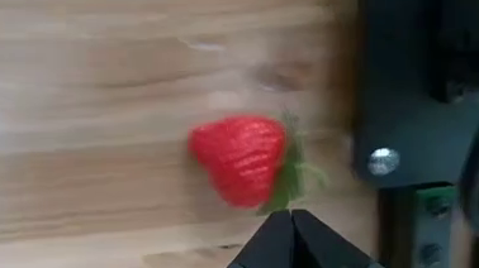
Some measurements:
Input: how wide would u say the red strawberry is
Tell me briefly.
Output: That'd be about 0.029 metres.
